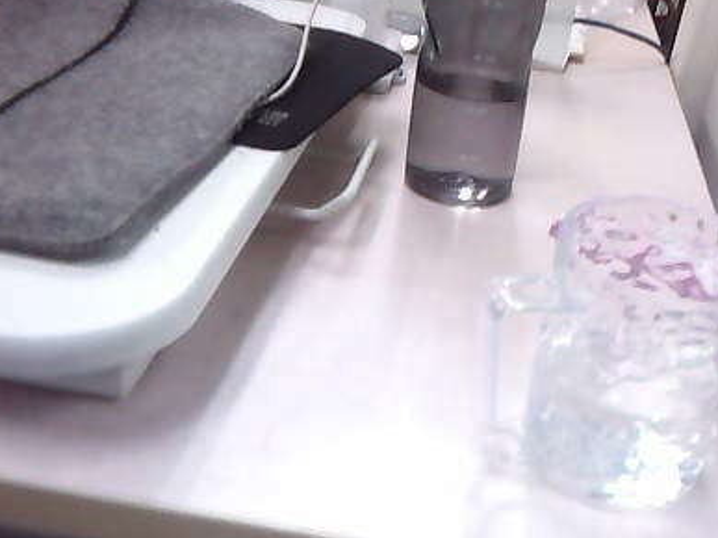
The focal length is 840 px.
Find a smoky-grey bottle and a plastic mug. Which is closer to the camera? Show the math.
Smoky-grey bottle: at (475, 54), depth ≈ 47.9 cm
Plastic mug: at (642, 353), depth ≈ 27.9 cm
Compare the depths: 27.9 < 47.9
Answer: plastic mug
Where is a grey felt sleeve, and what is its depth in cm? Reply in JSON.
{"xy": [4, 73], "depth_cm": 41.2}
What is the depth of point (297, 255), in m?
0.452
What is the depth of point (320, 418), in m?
0.347
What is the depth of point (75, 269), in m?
0.307
